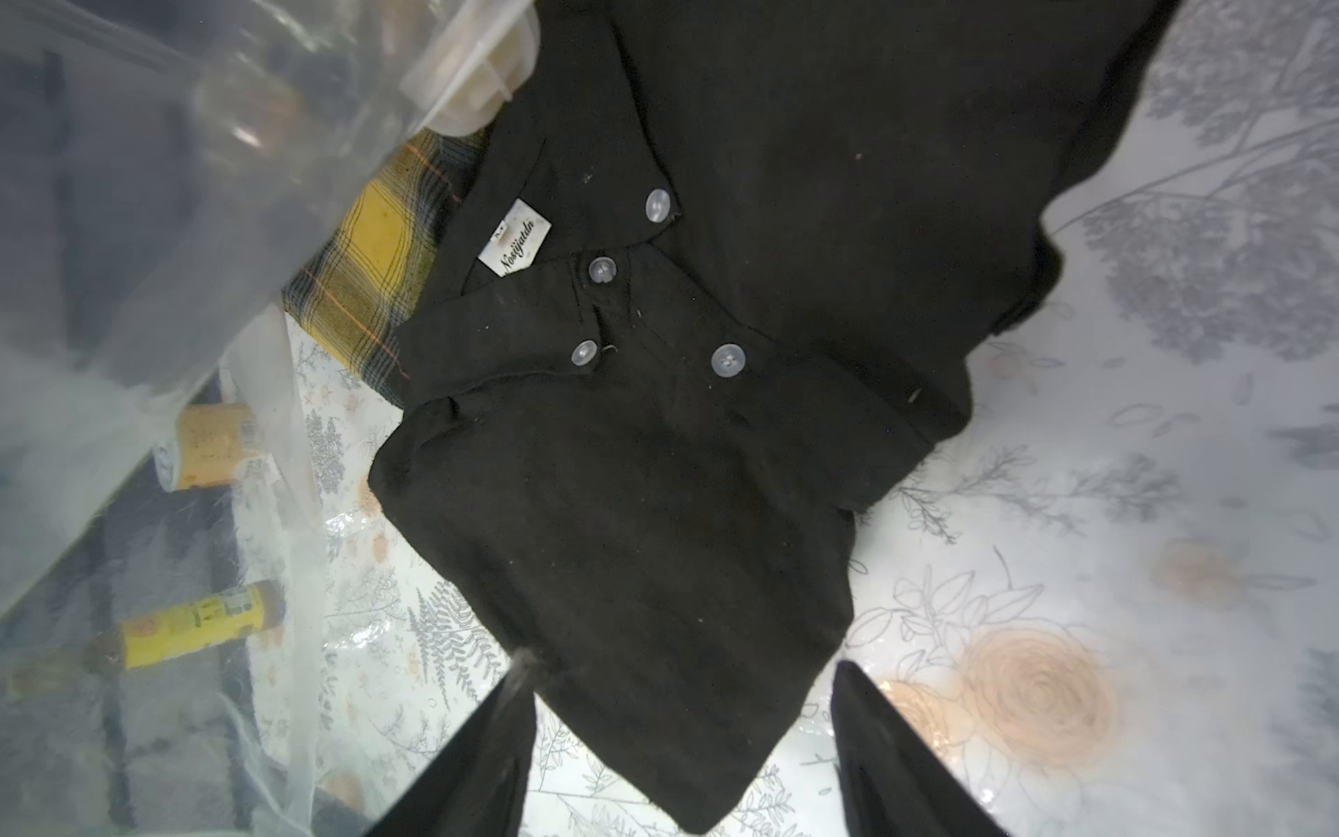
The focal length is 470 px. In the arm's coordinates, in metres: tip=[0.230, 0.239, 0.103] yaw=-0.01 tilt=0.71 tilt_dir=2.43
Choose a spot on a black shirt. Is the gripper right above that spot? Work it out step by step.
Black shirt: pixel (651, 470)
Spot straight below the gripper: (789, 586)
Gap right in the image ~ -0.048 m
Gap up in the image ~ 0.032 m
Image right, in the arm's axes = (cos(yaw), sin(yaw)) = (cos(-0.01), sin(-0.01)) = (1.000, -0.010)
Image up, in the arm's axes = (-sin(yaw), cos(yaw)) = (0.010, 1.000)
Move = gap right * image right + gap up * image up = -0.048 * (1.000, -0.010) + 0.032 * (0.010, 1.000) = (-0.048, 0.032) m
Target = tip + move = (0.230, 0.239) + (-0.048, 0.032) = (0.182, 0.271) m
Distance to move = sqrt((-0.048)**2 + 0.032**2) = 0.058 m
Lined up (within 0.02 m)? 0.058 >= 0.02, so no
